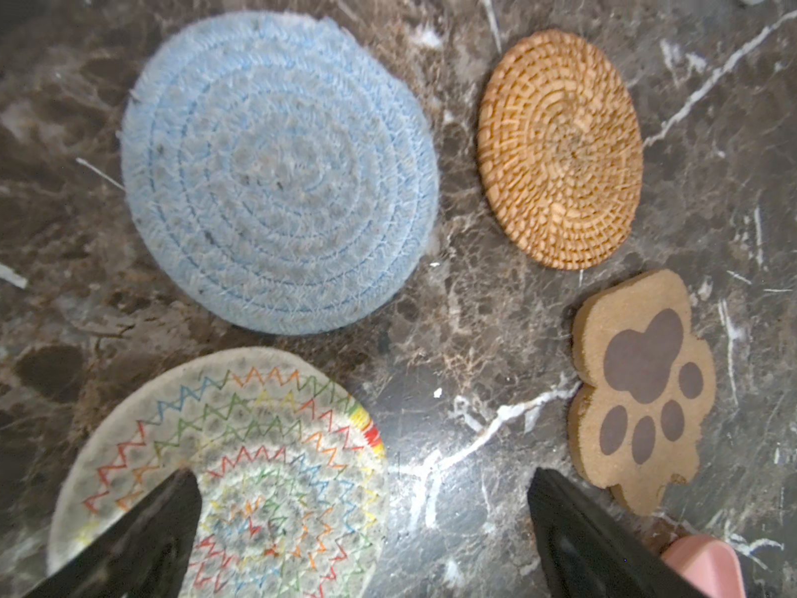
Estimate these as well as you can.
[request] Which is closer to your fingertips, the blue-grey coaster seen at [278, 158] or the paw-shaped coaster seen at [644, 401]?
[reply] the blue-grey coaster
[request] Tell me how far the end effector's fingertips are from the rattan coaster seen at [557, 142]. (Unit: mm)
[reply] 166 mm
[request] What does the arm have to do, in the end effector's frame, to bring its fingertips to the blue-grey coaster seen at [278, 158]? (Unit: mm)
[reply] left: 30 mm, up: 76 mm, forward: 61 mm
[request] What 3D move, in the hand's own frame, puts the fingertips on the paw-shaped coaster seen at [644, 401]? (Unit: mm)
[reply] right: 152 mm, down: 42 mm, forward: 77 mm
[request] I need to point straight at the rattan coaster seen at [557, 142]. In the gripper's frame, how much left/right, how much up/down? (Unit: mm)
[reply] right: 92 mm, up: 78 mm
